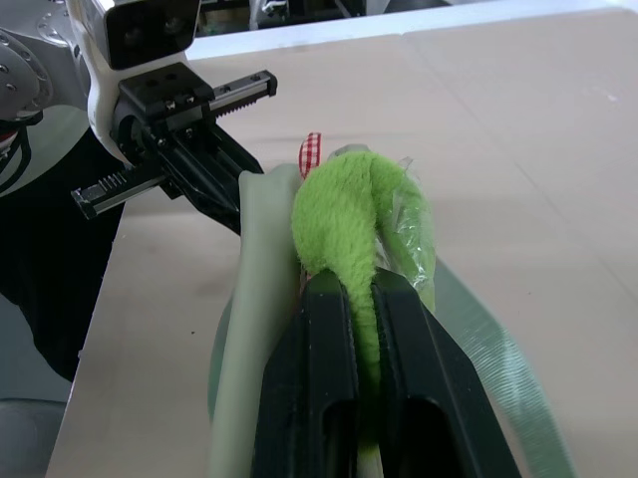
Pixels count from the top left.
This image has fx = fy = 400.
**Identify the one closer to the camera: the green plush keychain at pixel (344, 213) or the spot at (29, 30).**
The nearer to the camera, of the green plush keychain at pixel (344, 213) and the spot at (29, 30), is the green plush keychain at pixel (344, 213).

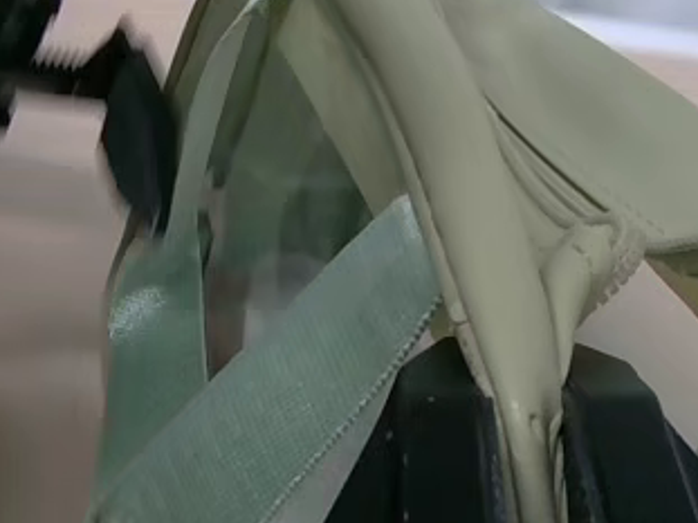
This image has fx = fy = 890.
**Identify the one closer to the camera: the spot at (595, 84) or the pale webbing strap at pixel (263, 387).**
The nearer to the camera, of the spot at (595, 84) and the pale webbing strap at pixel (263, 387), is the pale webbing strap at pixel (263, 387).

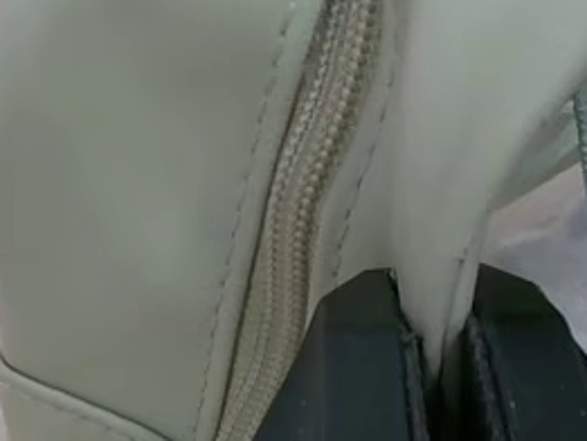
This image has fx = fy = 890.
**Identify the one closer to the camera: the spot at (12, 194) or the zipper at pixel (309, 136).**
The nearer to the camera, of the spot at (12, 194) and the zipper at pixel (309, 136), is the zipper at pixel (309, 136).

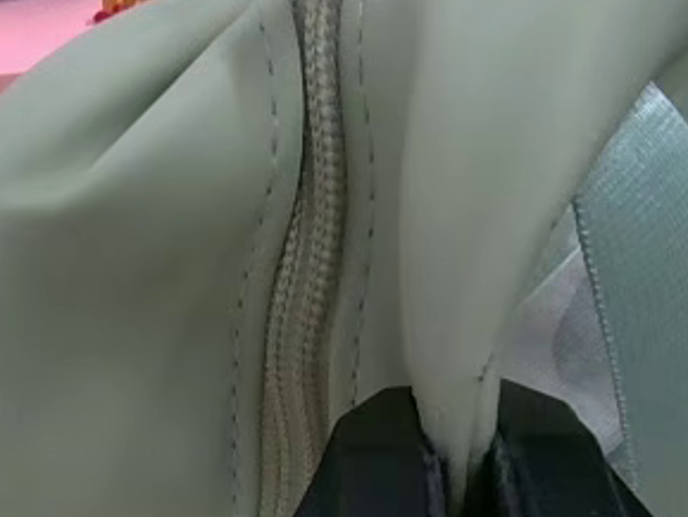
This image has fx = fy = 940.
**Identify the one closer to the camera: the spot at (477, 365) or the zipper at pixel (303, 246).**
The nearer to the camera, of the spot at (477, 365) and the zipper at pixel (303, 246), is the spot at (477, 365).

